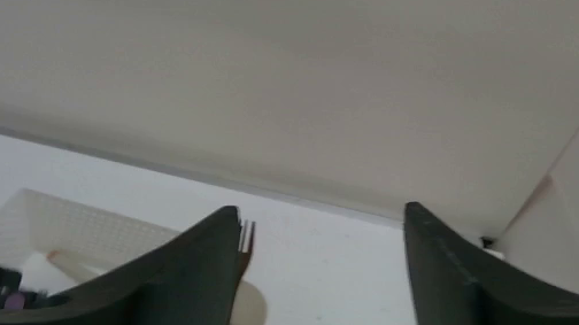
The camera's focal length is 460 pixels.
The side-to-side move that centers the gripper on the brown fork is nine centimetres left.
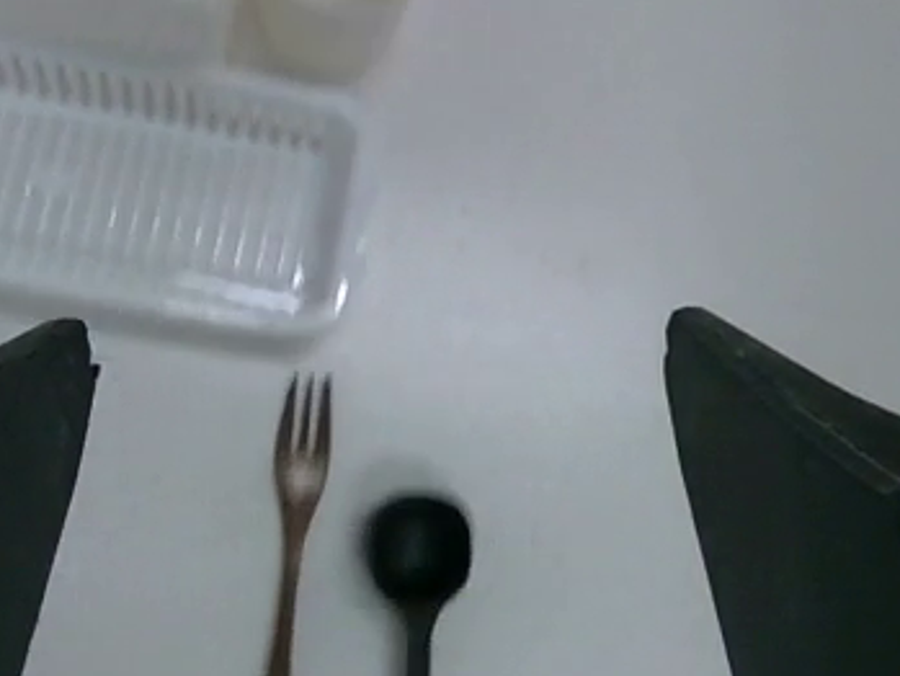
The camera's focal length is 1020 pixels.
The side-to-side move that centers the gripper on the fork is four centimetres left.
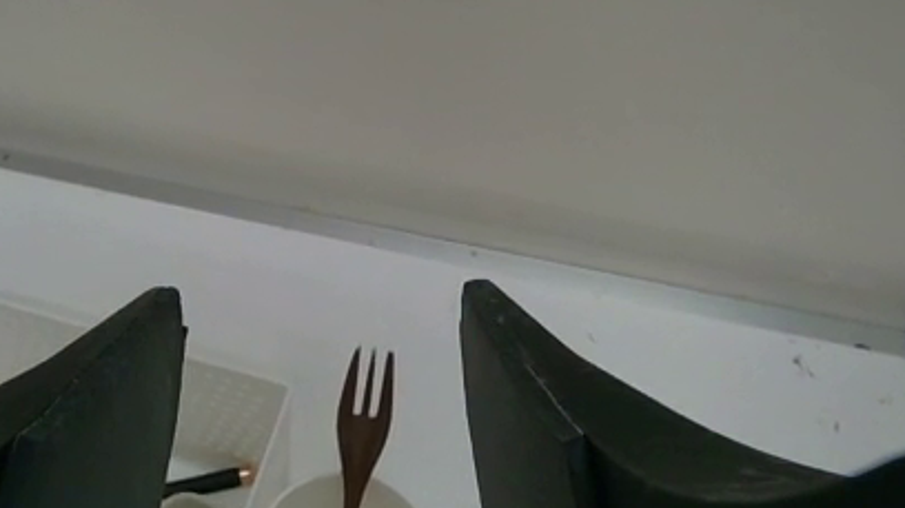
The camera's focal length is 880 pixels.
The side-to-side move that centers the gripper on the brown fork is one centimetre right.
